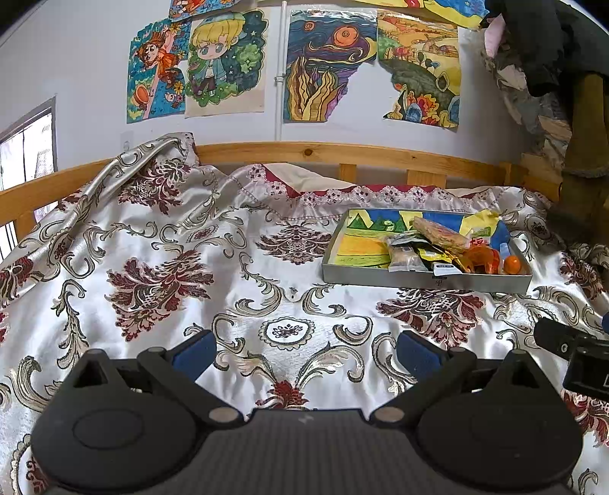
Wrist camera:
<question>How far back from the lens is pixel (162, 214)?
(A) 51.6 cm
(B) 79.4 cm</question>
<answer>(A) 51.6 cm</answer>
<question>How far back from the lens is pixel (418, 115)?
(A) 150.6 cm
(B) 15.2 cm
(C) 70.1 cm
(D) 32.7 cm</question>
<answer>(C) 70.1 cm</answer>
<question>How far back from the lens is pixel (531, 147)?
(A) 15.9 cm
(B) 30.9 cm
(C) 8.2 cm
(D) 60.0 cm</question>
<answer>(D) 60.0 cm</answer>
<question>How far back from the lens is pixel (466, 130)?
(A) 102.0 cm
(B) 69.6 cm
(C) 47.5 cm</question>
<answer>(B) 69.6 cm</answer>
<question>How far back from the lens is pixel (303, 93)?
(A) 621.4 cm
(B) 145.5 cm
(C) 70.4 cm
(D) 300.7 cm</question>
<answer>(C) 70.4 cm</answer>
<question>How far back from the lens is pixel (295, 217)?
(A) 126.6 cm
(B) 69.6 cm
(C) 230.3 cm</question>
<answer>(B) 69.6 cm</answer>
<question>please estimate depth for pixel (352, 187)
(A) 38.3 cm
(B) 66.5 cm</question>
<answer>(B) 66.5 cm</answer>
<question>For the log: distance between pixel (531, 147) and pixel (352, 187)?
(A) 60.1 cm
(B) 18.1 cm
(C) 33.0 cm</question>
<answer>(A) 60.1 cm</answer>
